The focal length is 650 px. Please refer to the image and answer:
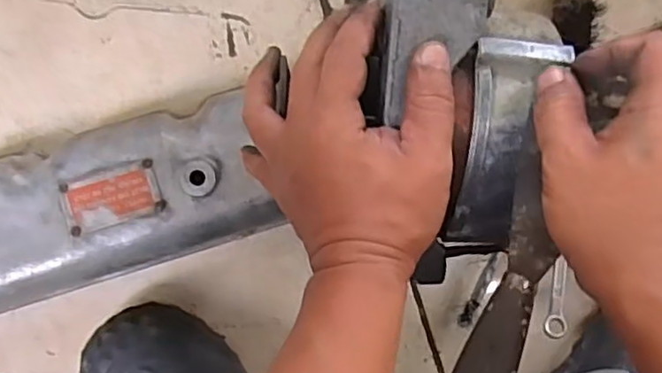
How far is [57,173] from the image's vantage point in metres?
0.476

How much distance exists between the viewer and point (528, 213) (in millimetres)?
329

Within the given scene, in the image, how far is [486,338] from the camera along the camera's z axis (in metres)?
0.319

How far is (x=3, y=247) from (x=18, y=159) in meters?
0.066

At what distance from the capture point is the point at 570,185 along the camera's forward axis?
290 mm

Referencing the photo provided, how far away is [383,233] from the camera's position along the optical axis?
307mm

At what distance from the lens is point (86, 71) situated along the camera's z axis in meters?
0.545

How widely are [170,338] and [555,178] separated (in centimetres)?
33.9

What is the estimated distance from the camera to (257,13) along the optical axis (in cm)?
55.4

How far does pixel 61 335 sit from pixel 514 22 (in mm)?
439

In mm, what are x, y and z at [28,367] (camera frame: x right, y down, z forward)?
(-250, 152, 548)

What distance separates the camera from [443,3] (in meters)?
0.322

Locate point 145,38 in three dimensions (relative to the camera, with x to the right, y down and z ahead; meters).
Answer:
(-0.148, -0.118, 0.547)

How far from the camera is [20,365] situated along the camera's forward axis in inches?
21.49

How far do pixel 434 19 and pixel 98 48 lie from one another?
32.6cm

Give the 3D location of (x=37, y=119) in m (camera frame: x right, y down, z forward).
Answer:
(-0.234, -0.052, 0.545)
